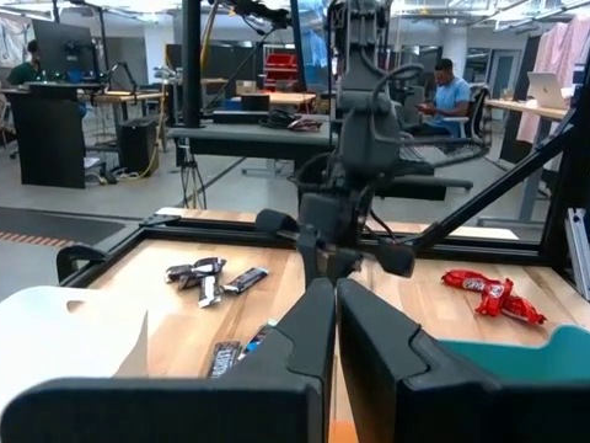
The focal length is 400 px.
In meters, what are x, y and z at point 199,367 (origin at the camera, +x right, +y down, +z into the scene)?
(-0.101, 0.154, 0.420)

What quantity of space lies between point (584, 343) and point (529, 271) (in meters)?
0.327

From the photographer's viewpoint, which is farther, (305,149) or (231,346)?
(305,149)

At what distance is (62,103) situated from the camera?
378.4 cm

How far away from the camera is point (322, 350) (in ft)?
0.217

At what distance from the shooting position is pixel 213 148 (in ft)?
3.571

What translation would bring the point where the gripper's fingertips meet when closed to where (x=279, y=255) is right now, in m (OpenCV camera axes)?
(-0.038, 0.038, 0.581)

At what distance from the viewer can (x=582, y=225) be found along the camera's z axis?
62.4 cm

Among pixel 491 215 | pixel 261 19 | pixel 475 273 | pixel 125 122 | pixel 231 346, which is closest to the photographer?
pixel 231 346

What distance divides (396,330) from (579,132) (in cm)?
68.9

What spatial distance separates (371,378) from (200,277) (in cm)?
53.0

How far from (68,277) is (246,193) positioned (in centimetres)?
312.3

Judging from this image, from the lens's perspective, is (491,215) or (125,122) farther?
(125,122)

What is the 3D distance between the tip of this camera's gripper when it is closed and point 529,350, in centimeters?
36.3

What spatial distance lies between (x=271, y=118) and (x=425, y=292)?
0.770 metres

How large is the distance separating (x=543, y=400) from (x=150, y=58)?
538.6 cm

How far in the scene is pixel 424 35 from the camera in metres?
4.319

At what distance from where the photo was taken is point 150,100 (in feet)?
16.046

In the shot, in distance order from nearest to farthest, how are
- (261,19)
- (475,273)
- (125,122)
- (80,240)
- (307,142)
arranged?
1. (475,273)
2. (307,142)
3. (261,19)
4. (80,240)
5. (125,122)

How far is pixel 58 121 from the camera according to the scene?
3841 millimetres

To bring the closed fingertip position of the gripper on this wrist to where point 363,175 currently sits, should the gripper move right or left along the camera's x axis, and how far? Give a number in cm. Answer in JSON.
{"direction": "right", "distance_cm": 5.7}

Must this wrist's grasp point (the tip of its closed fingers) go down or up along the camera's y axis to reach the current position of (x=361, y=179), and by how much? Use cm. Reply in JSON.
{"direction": "up", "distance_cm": 6.3}

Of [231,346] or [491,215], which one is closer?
[231,346]

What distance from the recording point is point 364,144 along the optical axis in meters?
0.384

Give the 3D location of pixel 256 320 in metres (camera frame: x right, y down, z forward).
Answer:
(-0.049, 0.125, 0.504)

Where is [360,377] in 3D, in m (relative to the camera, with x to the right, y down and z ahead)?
(0.013, 0.031, 0.080)

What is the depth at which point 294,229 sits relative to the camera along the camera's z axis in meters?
0.483
